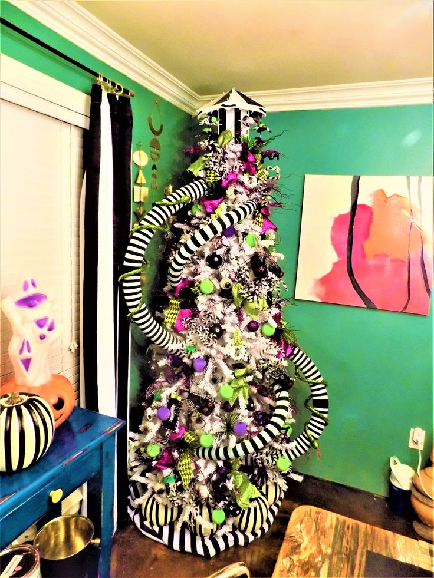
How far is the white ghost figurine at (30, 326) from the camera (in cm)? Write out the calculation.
Edges: (24, 280), (41, 385)
Physical size ≈ 35.6 cm
Apparent size = √((41 − 24)² + (385 − 280)²) = 106 px
Focal length ≈ 380 px
Distance = focal length × physical size ÷ apparent size = 380 × 35.6 ÷ 106 = 127.6 cm
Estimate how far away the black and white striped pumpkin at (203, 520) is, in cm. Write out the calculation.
Edges: (204, 502), (204, 537)
Physical size ≈ 17.7 cm
Apparent size = 537 − 502 = 35 px
Distance = focal length × physical size ÷ apparent size = 380 × 17.7 ÷ 35 = 192.2 cm
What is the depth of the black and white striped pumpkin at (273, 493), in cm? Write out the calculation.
Edges: (265, 484), (277, 501)
Physical size ≈ 11.9 cm
Apparent size = √((277 − 265)² + (501 − 484)²) = 21 px
Distance = focal length × physical size ÷ apparent size = 380 × 11.9 ÷ 21 = 215.3 cm
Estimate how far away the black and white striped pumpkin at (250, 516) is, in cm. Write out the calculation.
Edges: (267, 500), (240, 531)
Physical size ≈ 21.5 cm
Apparent size = √((267 − 240)² + (531 − 500)²) = 41 px
Distance = focal length × physical size ÷ apparent size = 380 × 21.5 ÷ 41 = 199.3 cm
